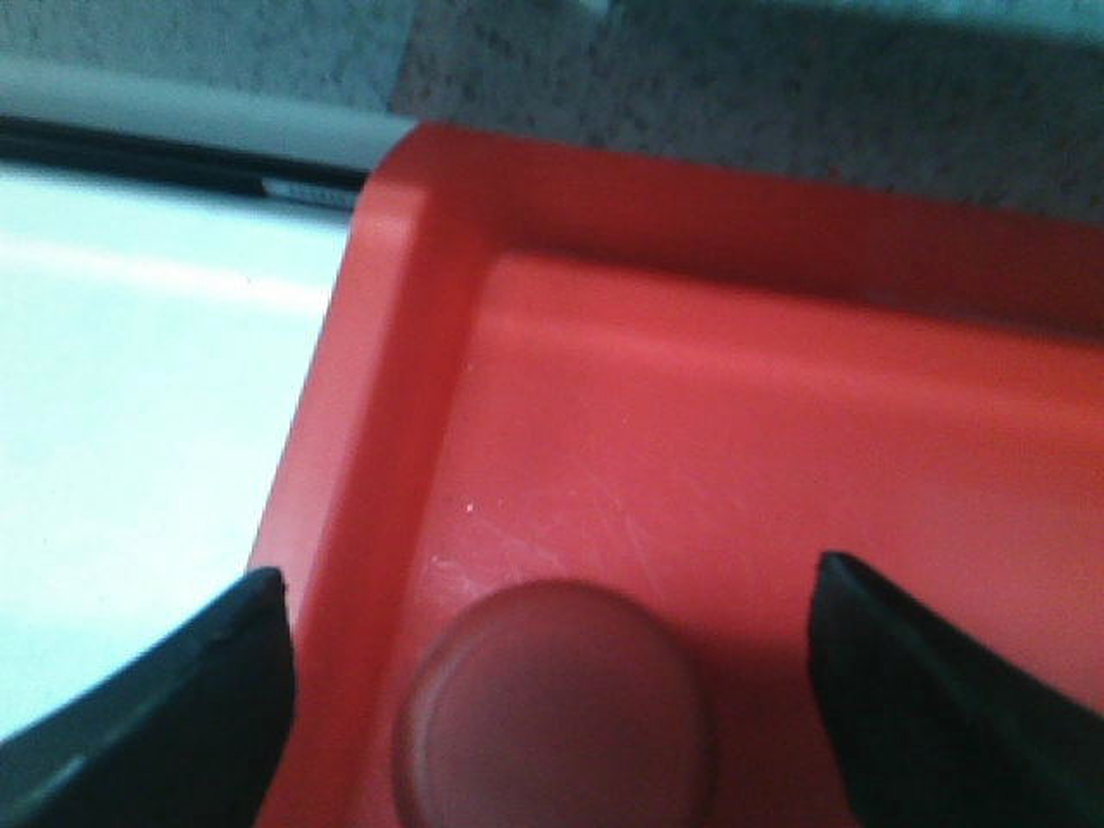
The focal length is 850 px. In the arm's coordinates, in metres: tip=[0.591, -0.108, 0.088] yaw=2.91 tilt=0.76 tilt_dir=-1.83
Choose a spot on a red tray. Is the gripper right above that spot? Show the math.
Red tray: at (661, 380)
Where the gripper would land: (562, 667)
Error right in the image ≈ 0.024 m
Error up in the image ≈ 0.062 m
Image right, in the arm's axes = (cos(yaw), sin(yaw)) = (cos(2.91), sin(2.91)) = (-0.973, 0.230)
Image up, in the arm's axes = (-sin(yaw), cos(yaw)) = (-0.230, -0.973)
Move = error right · image right + error up · image up = 0.024 · (-0.973, 0.230) + 0.062 · (-0.230, -0.973) = (-0.038, -0.055) m
Target = tip + move = (0.591, -0.108) + (-0.038, -0.055) = (0.553, -0.163) m
Distance to move = √((-0.038)² + (-0.055)²) = 0.067 m
Lined up (within 0.02 m)? 0.067 ≥ 0.02, so no
